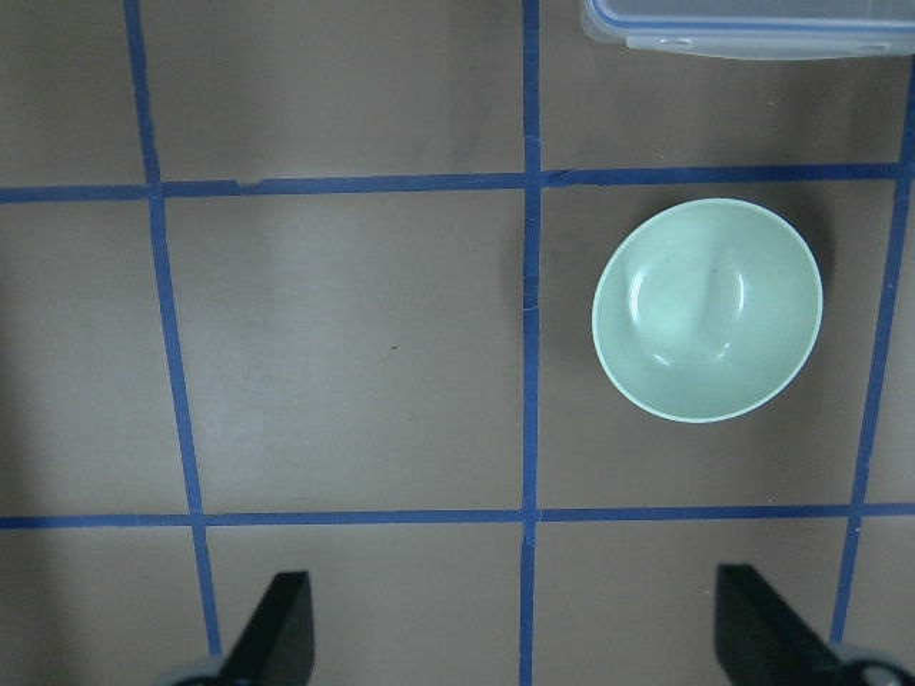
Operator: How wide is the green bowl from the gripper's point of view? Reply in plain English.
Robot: About 13.2 cm.
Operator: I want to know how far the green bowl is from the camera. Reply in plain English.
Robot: Maybe 44.5 cm.
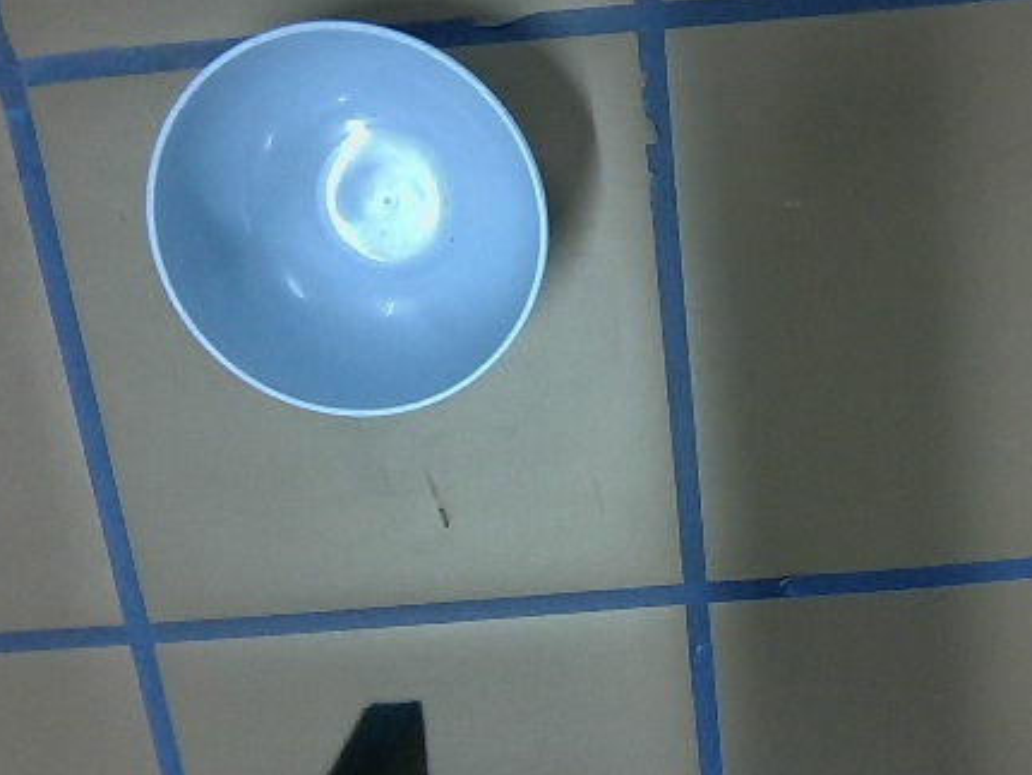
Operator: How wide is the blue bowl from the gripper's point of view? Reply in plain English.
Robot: About 13.5 cm.
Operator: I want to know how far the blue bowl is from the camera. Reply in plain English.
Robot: Maybe 42.7 cm.
